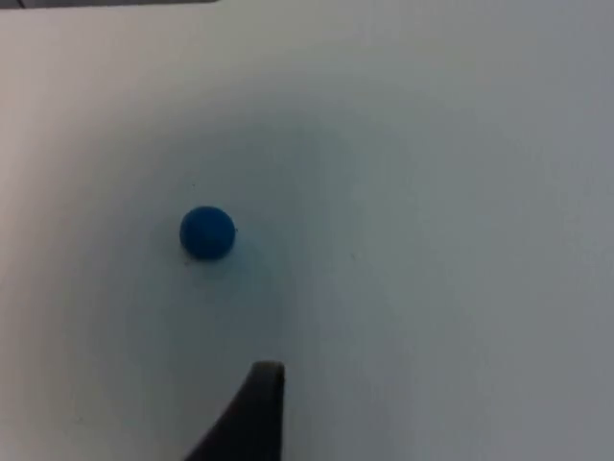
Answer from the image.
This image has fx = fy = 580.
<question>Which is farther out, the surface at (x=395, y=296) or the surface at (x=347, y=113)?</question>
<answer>the surface at (x=347, y=113)</answer>
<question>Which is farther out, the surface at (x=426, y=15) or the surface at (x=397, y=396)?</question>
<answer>the surface at (x=426, y=15)</answer>
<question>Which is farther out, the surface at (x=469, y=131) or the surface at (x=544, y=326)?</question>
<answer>the surface at (x=469, y=131)</answer>
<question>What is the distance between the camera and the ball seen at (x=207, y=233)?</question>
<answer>447 mm</answer>
